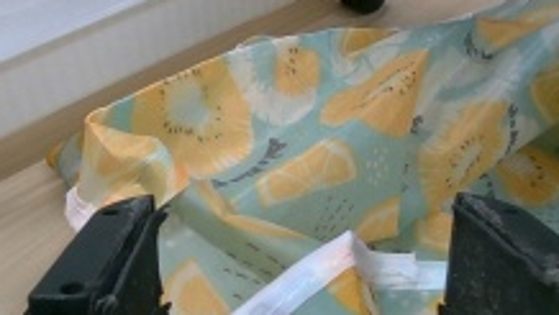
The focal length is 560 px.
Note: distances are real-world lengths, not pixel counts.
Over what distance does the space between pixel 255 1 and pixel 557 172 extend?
6.70 inches

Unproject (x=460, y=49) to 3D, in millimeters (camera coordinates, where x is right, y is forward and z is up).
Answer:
(73, 232, 43)

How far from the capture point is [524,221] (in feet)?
0.304

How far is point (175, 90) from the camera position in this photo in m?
0.224

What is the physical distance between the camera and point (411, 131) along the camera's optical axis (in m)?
0.214

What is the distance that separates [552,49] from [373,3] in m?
0.175

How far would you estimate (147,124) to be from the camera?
0.220 meters

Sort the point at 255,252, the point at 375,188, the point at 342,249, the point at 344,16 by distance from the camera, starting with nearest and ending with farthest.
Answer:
the point at 342,249 < the point at 255,252 < the point at 375,188 < the point at 344,16

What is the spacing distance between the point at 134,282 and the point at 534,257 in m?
0.059

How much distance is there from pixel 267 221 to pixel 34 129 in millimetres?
181

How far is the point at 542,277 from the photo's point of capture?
2.97 inches

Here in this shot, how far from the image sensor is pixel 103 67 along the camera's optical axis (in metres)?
0.255

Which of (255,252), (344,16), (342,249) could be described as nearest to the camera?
(342,249)

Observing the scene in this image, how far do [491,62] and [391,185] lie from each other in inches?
2.77

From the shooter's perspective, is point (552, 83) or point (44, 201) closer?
point (552, 83)

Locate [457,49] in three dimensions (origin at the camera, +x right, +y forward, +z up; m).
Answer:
(0.072, 0.232, 0.043)

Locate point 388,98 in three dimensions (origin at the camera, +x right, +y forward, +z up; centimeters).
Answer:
(3.9, 20.5, 2.1)

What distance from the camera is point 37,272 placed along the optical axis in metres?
0.230

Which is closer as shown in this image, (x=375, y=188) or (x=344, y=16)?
(x=375, y=188)

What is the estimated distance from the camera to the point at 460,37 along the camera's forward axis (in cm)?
23.4

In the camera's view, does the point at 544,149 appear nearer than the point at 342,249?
No

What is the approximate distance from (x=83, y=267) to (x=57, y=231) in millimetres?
189

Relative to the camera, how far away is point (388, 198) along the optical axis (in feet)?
0.660
